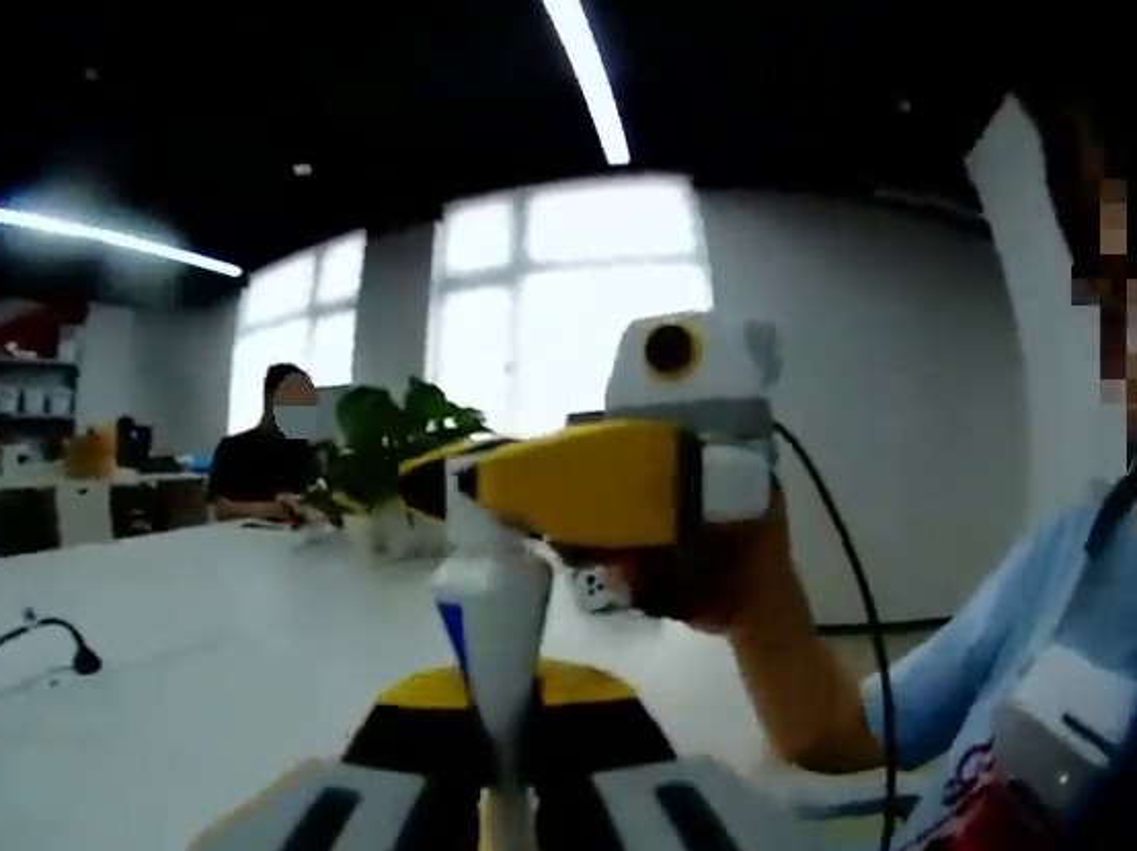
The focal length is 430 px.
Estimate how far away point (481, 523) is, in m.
0.086
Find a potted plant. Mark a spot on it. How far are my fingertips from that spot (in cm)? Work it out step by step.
Where the fingertips would meet: at (500, 636), depth: about 12.4 cm
Potted plant: at (384, 433), depth: about 83.6 cm
Forward = object depth - fingertip depth = 83.6 - 12.4 = 71.2 cm
Right of the fingertips: about -24.7 cm
Down from the fingertips: about -12.6 cm
Total distance = sqrt(forward^2 + right^2 + down^2) = sqrt(71.2^2 + (-24.7)^2 + (-12.6)^2) = 76.4 cm
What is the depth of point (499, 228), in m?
2.537
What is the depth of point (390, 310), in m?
2.815
